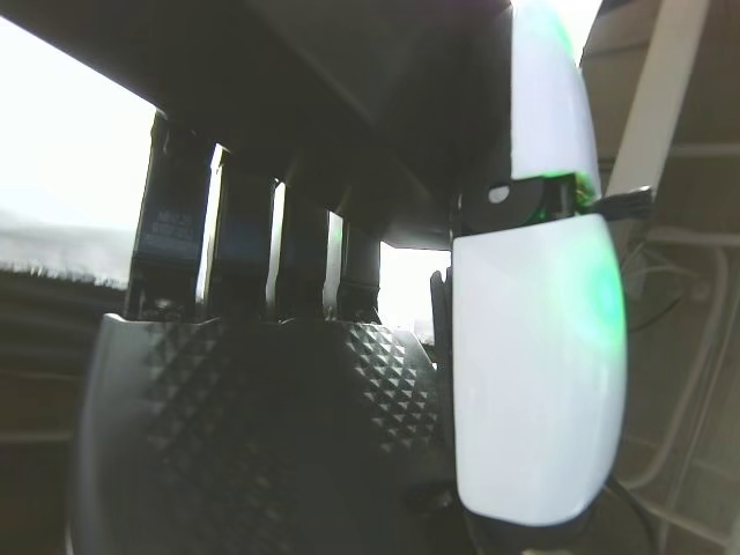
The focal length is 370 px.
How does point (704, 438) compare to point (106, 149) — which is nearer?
point (106, 149)

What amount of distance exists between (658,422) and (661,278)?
73.8cm

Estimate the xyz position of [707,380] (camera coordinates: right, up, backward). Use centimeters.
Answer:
(159.8, -39.3, -166.7)

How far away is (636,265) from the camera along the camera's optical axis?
1.800 metres

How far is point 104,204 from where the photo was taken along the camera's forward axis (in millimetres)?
292

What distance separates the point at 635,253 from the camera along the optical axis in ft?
5.886

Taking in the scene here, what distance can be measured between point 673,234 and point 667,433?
99.3 cm

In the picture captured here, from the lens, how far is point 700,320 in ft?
5.458

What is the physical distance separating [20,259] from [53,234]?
0.031 meters

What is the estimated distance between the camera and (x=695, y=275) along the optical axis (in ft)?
5.425

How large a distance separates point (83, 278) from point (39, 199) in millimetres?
69

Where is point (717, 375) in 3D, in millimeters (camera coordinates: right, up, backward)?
(1623, -360, -1638)

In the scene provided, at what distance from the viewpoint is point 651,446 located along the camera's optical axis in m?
1.830

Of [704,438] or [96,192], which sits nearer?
[96,192]

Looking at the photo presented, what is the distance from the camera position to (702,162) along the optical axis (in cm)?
158.1

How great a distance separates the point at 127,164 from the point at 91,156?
0.025 m

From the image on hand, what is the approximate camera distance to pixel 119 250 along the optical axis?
0.310 meters

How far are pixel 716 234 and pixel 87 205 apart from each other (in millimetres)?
2216

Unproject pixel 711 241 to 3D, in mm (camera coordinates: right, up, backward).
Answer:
(1548, 262, -1594)

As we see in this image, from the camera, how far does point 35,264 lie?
0.278 metres
